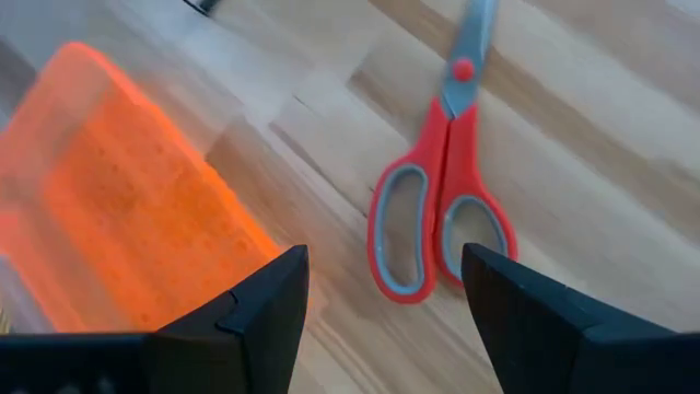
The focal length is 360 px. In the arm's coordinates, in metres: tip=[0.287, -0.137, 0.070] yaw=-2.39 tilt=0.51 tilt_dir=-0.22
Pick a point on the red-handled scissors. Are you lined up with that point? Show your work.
Red-handled scissors: at (443, 208)
Spot straight below the gripper: (421, 243)
Offset right in the image ≈ 0.011 m
Offset up in the image ≈ 0.017 m
Image right, in the arm's axes = (cos(yaw), sin(yaw)) = (cos(-2.39), sin(-2.39)) = (-0.731, -0.683)
Image up, in the arm's axes = (-sin(yaw), cos(yaw)) = (0.683, -0.731)
Move = offset right × image right + offset up × image up = 0.011 × (-0.731, -0.683) + 0.017 × (0.683, -0.731) = (0.004, -0.020) m
Goal = tip + move = (0.287, -0.137) + (0.004, -0.020) = (0.291, -0.157) m
Length of the move = √(0.004² + (-0.020)²) = 0.02040 m
Lined up (within 0.02 m)? 0.02040 ≥ 0.02, so no
